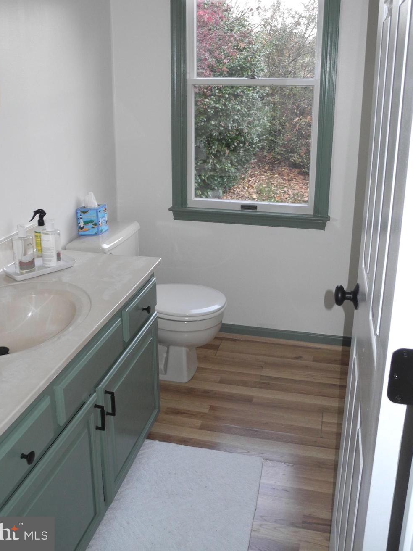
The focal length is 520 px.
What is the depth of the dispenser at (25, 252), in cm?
191.3
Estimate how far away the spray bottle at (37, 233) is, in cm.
209.3
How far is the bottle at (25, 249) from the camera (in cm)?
191.3
